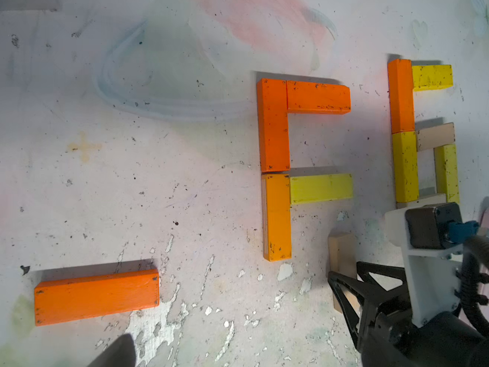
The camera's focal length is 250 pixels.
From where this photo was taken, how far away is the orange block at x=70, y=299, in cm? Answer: Close to 19.8 cm.
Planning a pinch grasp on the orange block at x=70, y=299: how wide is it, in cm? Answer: About 3.1 cm across.
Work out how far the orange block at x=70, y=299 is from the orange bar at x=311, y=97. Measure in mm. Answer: Looks like 286 mm.
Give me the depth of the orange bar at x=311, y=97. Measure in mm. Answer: I'd estimate 277 mm.
